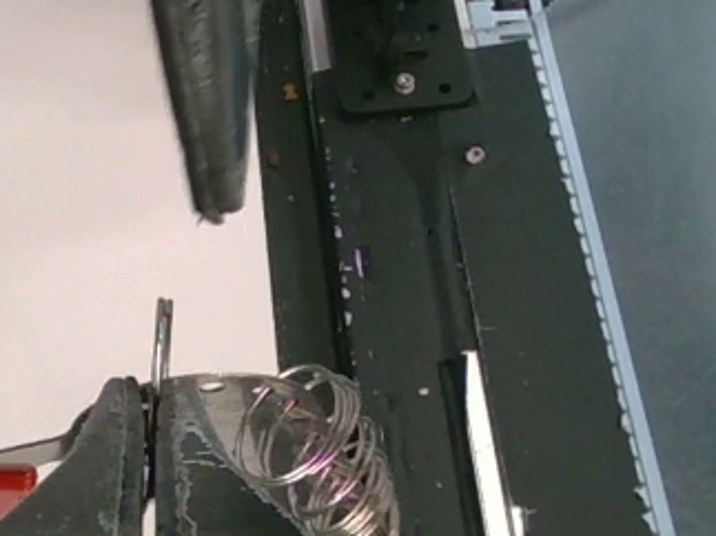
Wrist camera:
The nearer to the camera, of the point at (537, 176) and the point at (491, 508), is the point at (491, 508).
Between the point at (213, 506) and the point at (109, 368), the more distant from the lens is the point at (109, 368).
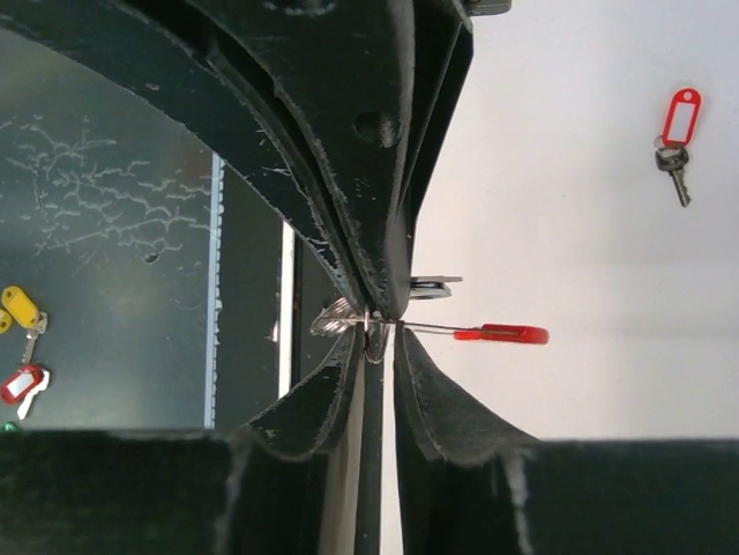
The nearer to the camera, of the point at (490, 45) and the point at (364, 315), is the point at (364, 315).
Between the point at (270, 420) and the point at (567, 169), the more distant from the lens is the point at (567, 169).
